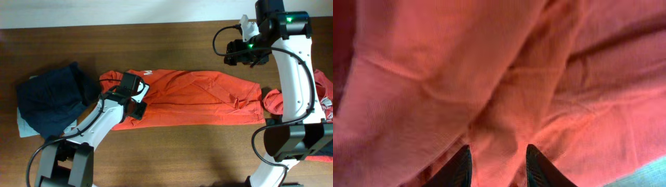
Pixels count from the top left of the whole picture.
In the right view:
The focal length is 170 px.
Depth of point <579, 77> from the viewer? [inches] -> 4.4 in.
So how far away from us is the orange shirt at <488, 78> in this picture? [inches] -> 4.3 in.
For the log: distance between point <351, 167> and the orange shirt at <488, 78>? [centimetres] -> 10.9 cm.
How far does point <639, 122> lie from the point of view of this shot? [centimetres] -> 12.0 cm.
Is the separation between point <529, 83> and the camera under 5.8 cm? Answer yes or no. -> No.
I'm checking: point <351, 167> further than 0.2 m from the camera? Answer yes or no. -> No.
